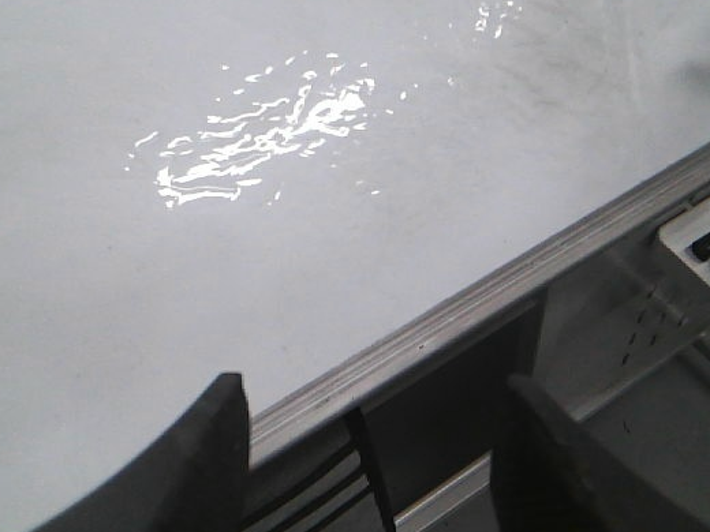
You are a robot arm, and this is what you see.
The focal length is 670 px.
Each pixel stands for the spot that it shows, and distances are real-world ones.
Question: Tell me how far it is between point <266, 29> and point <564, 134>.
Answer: 15.1 cm

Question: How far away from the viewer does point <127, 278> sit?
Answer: 26.4 cm

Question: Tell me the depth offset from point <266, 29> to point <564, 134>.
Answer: 5.5 cm

